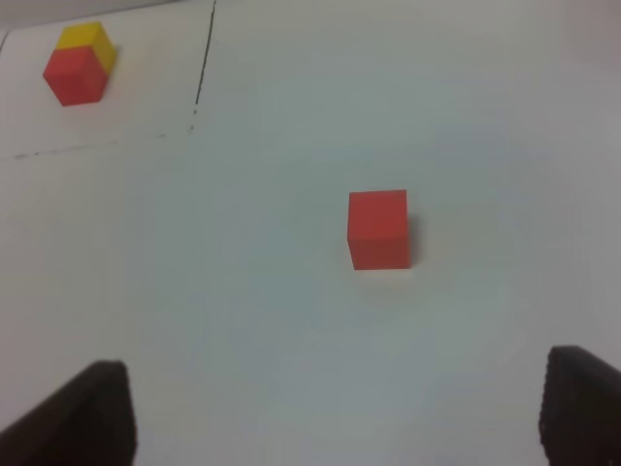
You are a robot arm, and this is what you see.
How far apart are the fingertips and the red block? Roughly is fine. roughly 280 mm
